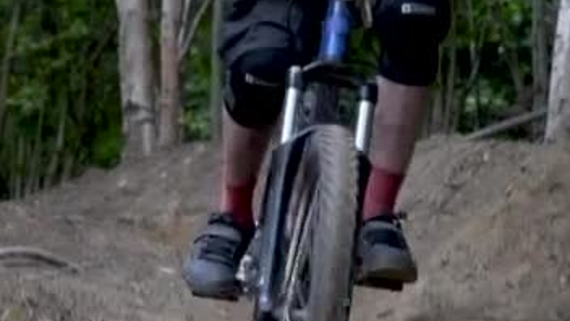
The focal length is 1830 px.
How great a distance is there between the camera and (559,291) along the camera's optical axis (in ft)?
17.1

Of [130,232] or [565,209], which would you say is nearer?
[565,209]

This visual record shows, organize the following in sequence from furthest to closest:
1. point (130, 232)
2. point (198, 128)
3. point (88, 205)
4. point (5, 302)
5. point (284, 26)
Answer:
1. point (198, 128)
2. point (88, 205)
3. point (130, 232)
4. point (5, 302)
5. point (284, 26)

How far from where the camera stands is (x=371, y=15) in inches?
164

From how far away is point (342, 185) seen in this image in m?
3.67

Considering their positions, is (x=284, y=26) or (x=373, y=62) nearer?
(x=284, y=26)

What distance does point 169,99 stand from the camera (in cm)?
1117

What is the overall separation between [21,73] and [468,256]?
13.4 m

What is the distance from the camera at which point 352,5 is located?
4.13 meters

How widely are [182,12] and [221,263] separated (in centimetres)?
695

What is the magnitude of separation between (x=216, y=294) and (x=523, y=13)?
7.41 metres

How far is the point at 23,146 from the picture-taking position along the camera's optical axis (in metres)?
19.3

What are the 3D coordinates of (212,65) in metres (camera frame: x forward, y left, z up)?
(13.67, 0.54, 0.71)

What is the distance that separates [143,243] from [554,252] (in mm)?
2711

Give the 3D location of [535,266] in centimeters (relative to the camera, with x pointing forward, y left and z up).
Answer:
(544, -75, -32)

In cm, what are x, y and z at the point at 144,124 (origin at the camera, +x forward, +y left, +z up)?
(1118, 85, 22)

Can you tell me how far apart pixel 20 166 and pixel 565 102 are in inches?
506

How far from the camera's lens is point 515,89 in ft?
39.0

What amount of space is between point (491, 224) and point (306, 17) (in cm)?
185

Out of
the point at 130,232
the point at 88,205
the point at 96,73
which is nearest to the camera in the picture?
the point at 130,232

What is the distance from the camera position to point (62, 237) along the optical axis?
24.3 feet

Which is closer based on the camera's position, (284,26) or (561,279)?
(284,26)

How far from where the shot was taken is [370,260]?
13.5 ft
